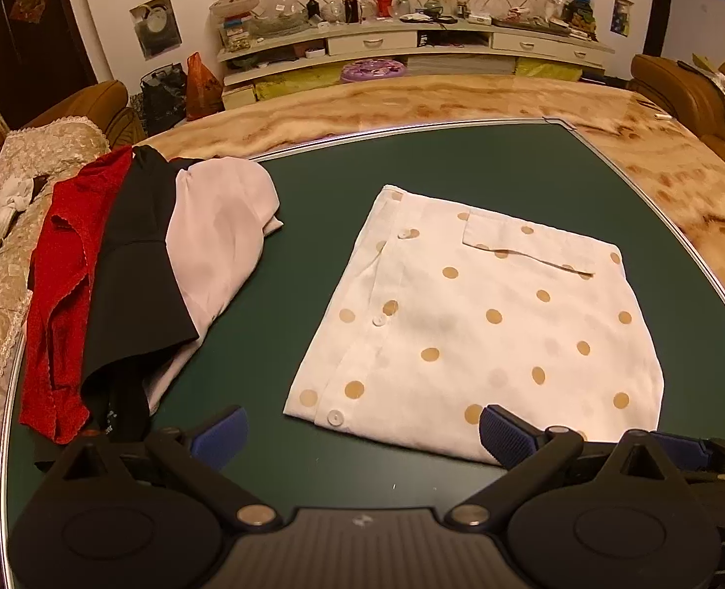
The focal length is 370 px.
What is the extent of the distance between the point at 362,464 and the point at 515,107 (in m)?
0.639

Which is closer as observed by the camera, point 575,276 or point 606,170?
point 575,276

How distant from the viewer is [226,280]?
11.99 inches

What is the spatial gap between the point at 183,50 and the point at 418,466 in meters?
2.339

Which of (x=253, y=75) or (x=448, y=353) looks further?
(x=253, y=75)

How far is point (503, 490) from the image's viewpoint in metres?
0.064

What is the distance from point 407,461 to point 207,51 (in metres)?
2.288

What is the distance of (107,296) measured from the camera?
0.217 metres

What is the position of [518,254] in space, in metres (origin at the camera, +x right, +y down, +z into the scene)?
(0.132, -0.035, 0.290)

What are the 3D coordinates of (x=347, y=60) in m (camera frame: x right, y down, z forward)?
(-0.080, -1.248, 1.648)

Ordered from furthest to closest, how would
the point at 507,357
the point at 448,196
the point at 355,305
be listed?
the point at 448,196, the point at 355,305, the point at 507,357

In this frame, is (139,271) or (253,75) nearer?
(139,271)

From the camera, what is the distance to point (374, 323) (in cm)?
26.9

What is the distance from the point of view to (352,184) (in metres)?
0.397

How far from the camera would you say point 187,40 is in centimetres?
154.8

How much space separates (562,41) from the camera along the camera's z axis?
1551mm

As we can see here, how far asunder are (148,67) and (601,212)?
2376 mm

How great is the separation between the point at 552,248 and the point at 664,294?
0.148 m

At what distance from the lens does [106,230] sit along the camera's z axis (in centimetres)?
25.1

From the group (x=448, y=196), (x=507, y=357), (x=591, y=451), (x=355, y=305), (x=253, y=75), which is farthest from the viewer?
(x=253, y=75)

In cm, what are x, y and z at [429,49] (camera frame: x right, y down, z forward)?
(35.2, -131.7, 161.2)

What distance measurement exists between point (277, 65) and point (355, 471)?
2001 mm

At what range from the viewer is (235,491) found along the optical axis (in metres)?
0.064
